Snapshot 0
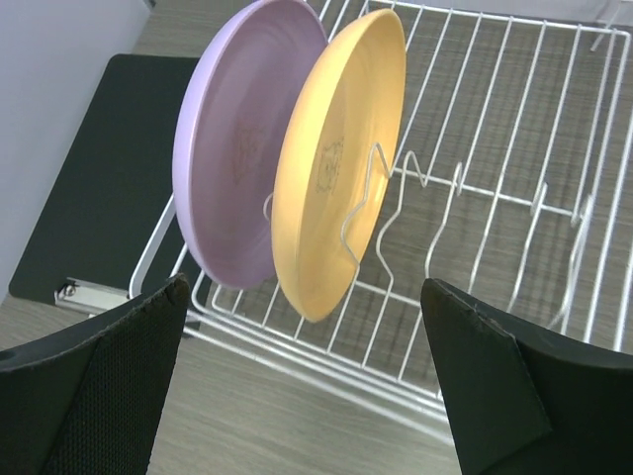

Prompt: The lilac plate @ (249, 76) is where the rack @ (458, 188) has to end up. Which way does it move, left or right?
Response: left

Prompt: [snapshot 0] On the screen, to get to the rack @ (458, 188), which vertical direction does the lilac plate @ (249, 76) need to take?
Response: down

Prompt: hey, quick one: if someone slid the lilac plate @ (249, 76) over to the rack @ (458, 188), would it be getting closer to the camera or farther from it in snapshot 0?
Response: farther

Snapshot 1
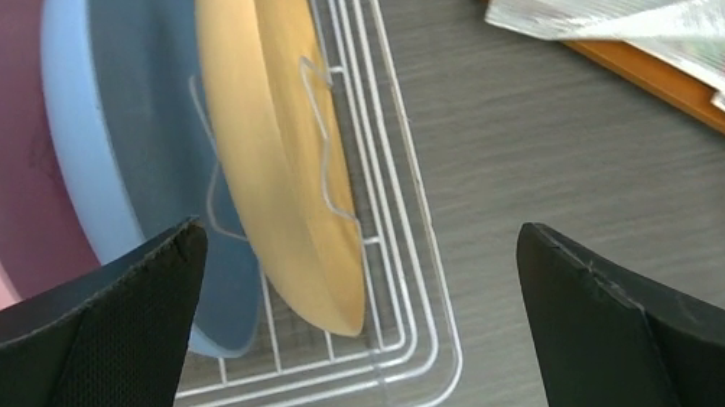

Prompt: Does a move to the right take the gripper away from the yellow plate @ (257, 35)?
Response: Yes.

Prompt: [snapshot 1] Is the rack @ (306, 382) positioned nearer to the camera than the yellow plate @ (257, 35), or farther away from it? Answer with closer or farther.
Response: farther

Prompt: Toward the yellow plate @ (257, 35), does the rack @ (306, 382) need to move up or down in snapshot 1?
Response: up

